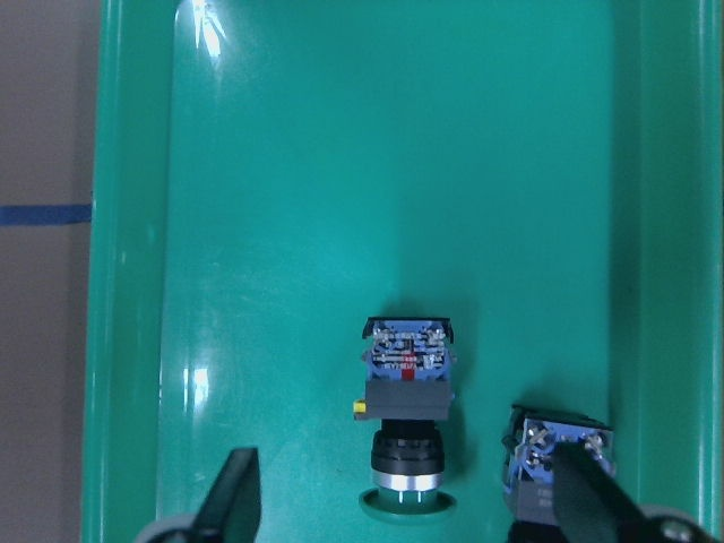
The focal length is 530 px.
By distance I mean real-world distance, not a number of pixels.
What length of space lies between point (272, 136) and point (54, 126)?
0.105 metres

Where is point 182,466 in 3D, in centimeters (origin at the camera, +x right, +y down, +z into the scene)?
(-8.1, 8.7, 23.4)

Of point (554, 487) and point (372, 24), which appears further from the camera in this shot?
point (372, 24)

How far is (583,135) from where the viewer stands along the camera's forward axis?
225 millimetres

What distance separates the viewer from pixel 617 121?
0.224 meters

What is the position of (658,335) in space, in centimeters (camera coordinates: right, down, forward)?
(12.0, 2.6, 21.3)

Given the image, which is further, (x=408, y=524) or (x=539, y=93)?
(x=539, y=93)

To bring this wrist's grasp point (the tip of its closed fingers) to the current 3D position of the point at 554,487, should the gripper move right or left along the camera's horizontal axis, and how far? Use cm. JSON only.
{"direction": "right", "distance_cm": 4.1}

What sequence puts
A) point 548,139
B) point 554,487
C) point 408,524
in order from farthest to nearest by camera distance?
1. point 548,139
2. point 408,524
3. point 554,487

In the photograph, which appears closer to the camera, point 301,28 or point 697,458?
point 697,458

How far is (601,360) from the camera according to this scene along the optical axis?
0.728 feet

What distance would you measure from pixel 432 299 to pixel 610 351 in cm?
7.7

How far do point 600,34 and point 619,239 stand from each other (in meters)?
0.089

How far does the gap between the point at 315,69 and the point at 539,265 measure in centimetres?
13.1

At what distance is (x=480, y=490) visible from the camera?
0.738 ft

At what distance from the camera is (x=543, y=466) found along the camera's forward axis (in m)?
0.196

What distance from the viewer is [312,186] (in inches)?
9.20

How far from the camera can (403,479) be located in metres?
0.197

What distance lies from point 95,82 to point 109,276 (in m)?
0.097

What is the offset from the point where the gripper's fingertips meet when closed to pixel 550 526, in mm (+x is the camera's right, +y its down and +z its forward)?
(58, 38, 37)

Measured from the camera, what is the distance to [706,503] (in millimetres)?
196

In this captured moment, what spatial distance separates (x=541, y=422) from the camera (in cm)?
19.8

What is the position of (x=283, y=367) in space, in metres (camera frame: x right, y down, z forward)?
(-0.036, 0.042, 0.232)

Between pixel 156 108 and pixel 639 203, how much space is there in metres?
0.212

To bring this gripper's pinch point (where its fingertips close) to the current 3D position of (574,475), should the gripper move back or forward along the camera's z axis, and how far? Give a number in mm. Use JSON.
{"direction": "back", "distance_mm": 28}

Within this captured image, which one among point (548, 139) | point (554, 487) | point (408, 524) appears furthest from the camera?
point (548, 139)

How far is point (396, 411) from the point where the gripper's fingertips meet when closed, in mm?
38
